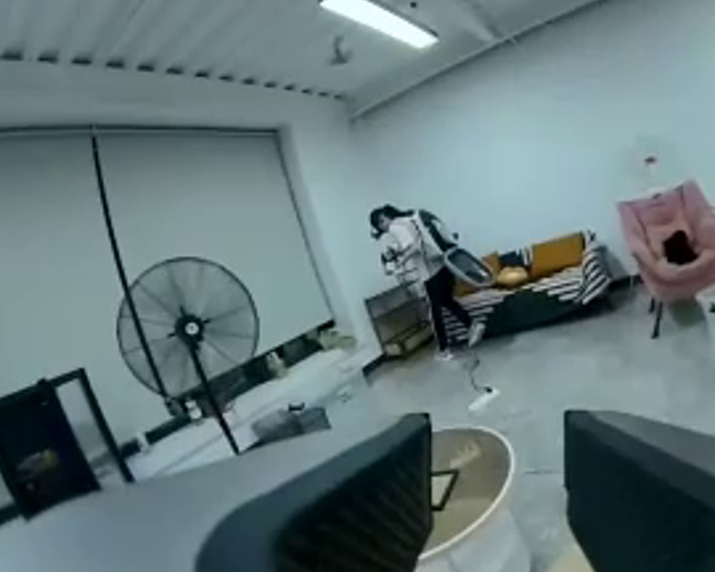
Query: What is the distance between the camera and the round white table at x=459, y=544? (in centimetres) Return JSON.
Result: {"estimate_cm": 84}
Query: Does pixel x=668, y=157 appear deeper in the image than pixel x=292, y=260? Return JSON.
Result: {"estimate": false}
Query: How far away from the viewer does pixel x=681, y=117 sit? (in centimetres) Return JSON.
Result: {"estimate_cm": 251}
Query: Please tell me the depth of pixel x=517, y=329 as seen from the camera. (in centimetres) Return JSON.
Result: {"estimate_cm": 335}
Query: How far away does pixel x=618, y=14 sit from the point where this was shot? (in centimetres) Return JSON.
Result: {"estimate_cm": 260}
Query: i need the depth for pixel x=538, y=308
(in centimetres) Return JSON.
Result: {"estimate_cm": 316}
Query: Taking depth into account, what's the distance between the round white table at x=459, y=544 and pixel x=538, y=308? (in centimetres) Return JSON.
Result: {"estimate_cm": 269}
